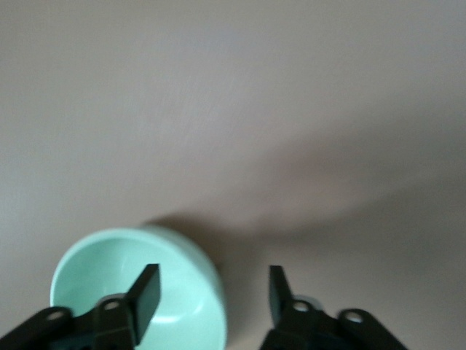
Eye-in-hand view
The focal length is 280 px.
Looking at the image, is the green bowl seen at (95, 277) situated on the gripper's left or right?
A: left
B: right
A: left

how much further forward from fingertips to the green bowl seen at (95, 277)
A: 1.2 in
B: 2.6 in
B: 2.6 in

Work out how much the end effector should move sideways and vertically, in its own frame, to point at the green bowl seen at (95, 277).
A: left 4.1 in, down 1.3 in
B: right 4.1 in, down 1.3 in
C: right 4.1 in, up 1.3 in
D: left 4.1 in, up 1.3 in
A: left 4.1 in, down 1.3 in

